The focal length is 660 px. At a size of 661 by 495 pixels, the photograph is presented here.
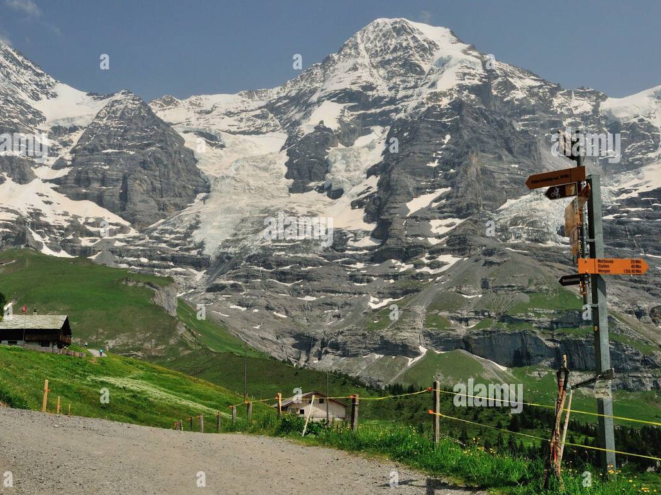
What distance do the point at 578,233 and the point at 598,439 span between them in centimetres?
594

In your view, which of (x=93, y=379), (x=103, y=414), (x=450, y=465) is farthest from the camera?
(x=93, y=379)

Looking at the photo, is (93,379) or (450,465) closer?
(450,465)

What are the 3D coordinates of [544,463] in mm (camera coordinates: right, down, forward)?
(5124, 5192, 16067)

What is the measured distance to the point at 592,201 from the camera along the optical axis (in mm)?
19704

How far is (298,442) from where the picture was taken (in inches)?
1003

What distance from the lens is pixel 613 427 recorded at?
18197mm

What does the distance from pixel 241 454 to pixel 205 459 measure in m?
1.79

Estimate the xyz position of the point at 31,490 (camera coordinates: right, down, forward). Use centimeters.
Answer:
(-624, 507, 1347)

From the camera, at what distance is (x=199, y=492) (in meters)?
14.6

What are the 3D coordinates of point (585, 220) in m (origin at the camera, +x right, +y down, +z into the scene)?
(7.75, -0.82, 20.64)

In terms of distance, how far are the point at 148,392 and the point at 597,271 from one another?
6805 centimetres

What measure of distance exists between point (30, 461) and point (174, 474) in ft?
11.7

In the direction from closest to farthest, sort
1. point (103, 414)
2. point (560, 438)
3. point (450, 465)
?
point (560, 438)
point (450, 465)
point (103, 414)

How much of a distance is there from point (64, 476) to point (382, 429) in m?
12.0

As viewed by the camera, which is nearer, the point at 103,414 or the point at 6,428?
the point at 6,428

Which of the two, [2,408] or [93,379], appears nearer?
[2,408]

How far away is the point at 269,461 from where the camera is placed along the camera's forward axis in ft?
65.0

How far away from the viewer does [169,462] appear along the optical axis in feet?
59.6

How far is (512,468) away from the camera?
16.8 meters

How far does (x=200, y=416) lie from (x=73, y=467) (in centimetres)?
2355

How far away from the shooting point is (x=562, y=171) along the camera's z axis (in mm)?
20412

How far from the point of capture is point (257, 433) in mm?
30343
